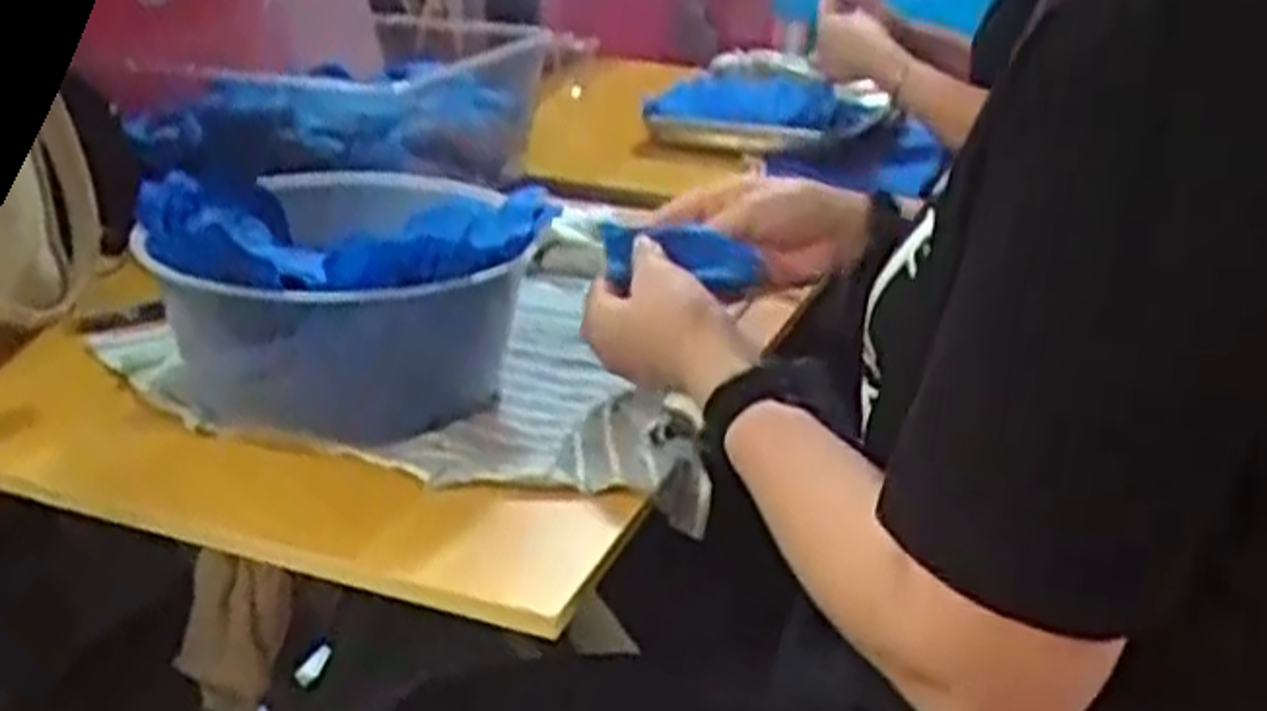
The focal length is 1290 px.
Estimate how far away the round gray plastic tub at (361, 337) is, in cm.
77.3
